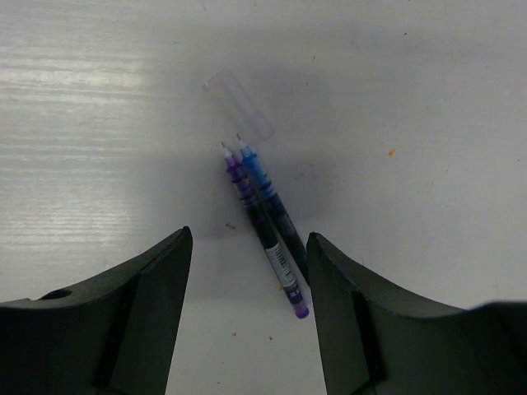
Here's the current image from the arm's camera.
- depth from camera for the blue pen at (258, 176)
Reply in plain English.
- 17.4 centimeters from the camera.
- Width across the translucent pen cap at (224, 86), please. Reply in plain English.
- Around 1.3 centimeters across.
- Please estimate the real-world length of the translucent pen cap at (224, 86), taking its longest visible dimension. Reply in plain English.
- Approximately 4.2 centimeters.
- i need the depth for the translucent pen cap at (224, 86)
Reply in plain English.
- It's roughly 16.2 centimeters from the lens.
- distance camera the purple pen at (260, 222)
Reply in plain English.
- That's 18.1 centimeters.
